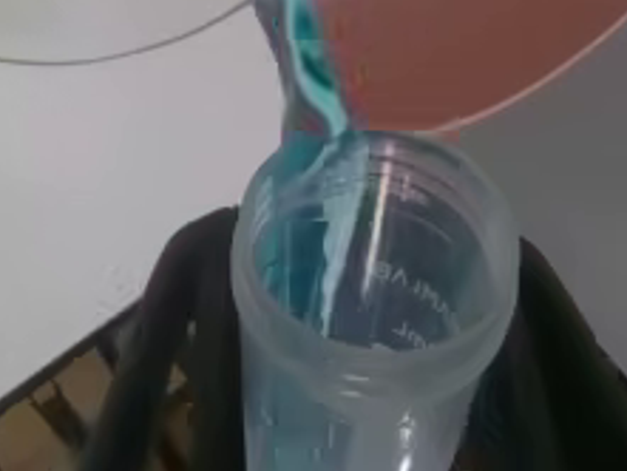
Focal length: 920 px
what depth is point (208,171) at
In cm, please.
35.2

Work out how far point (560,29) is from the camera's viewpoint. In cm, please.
27.7

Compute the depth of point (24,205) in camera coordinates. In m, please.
0.303

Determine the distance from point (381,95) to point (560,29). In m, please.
0.059

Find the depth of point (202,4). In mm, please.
281

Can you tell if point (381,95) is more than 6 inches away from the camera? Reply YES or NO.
YES.

